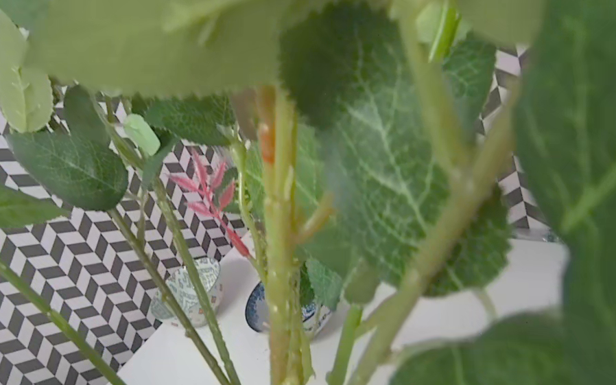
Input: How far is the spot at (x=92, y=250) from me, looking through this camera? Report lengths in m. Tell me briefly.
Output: Measured from the camera, the spot at (x=92, y=250) is 0.649 meters away.
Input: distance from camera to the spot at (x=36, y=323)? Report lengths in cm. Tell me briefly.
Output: The spot at (x=36, y=323) appears at a camera distance of 58.4 centimeters.
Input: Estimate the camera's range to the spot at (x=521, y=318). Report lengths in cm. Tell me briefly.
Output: The distance from the camera to the spot at (x=521, y=318) is 6.7 centimeters.
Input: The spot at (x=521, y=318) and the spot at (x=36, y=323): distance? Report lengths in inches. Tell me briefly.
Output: As the crow flies, the spot at (x=521, y=318) to the spot at (x=36, y=323) is 26.3 inches.
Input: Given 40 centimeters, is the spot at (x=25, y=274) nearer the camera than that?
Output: no
